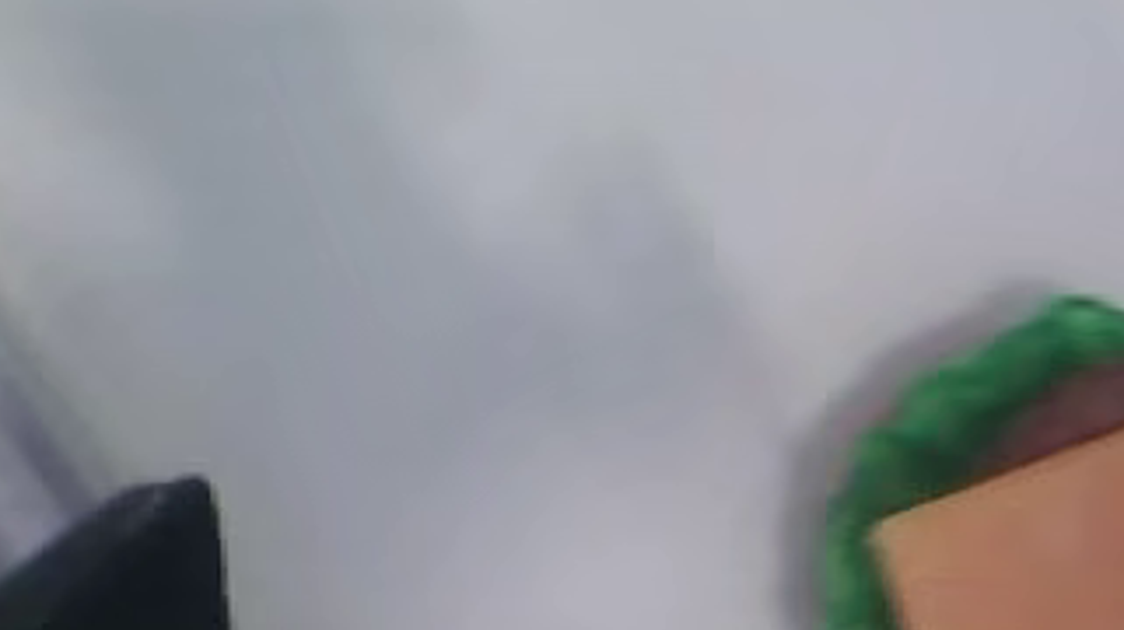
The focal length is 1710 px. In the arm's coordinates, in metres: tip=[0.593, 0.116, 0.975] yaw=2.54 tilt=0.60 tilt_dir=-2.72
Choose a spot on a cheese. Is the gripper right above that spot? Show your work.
Cheese: pixel (1059, 589)
Going straight down, the gripper lands at: (351, 448)
Error right in the picture ≈ 0.111 m
Error up in the picture ≈ -0.023 m
Picture right, in the arm's axes = (cos(yaw), sin(yaw)) = (cos(2.54), sin(2.54)) = (-0.824, 0.566)
Picture up, in the arm's axes = (-sin(yaw), cos(yaw)) = (-0.566, -0.824)
Move = error right × picture right + error up × picture up = 0.111 × (-0.824, 0.566) + (-0.023) × (-0.566, -0.824) = (-0.078, 0.082) m
Target = tip + move = (0.593, 0.116) + (-0.078, 0.082) = (0.515, 0.198) m
Distance to move = √((-0.078)² + 0.082²) = 0.113 m
Lined up (within 0.02 m)? 0.113 ≥ 0.02, so no
